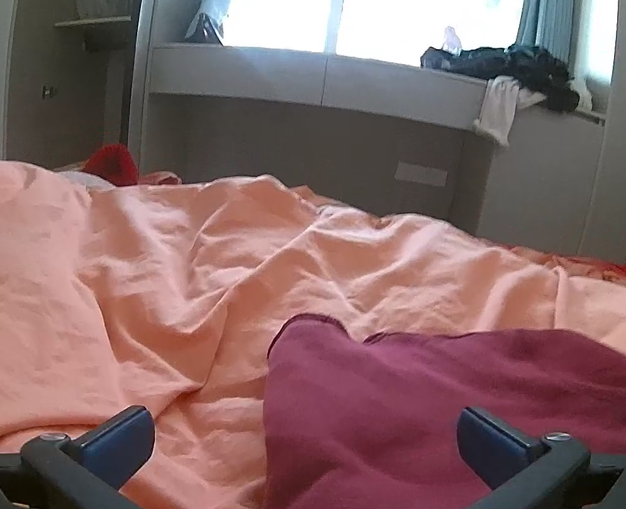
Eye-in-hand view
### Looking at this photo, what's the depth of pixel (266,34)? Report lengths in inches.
Estimated at 90.3 inches.

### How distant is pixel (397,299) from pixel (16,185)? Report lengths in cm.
About 62.8 centimetres, straight-line.

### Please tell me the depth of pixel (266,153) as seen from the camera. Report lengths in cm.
About 228.9 centimetres.

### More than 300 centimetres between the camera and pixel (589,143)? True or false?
false

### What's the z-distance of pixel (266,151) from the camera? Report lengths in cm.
Its depth is about 228.5 centimetres.

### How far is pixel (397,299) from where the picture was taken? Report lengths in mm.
About 477 millimetres.

